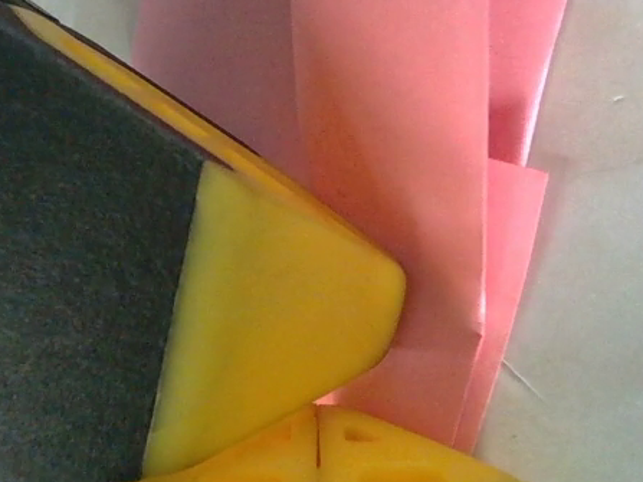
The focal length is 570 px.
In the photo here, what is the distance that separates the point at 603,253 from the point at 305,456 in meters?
0.045

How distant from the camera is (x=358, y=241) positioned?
7.4cm

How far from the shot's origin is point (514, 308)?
7.8 centimetres

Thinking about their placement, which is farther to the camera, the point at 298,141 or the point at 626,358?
the point at 298,141

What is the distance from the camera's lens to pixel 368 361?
0.080m

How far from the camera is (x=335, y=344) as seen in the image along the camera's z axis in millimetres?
73

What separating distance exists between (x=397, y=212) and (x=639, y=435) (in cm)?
4.3

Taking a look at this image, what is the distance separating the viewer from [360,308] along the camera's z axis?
2.91 inches

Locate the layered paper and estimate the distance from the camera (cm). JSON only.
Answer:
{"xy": [400, 87], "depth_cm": 8.8}

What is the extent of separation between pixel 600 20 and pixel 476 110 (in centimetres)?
1.9

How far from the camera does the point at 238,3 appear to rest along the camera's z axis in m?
0.111

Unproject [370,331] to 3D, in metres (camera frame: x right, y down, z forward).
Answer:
(0.007, 0.012, 0.078)

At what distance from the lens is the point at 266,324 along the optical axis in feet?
0.206

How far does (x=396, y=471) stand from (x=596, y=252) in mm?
37

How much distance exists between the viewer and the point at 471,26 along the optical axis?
0.080m

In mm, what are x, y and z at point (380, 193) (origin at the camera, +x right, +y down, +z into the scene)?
(9, -8, 91)

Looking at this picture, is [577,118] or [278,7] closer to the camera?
[577,118]
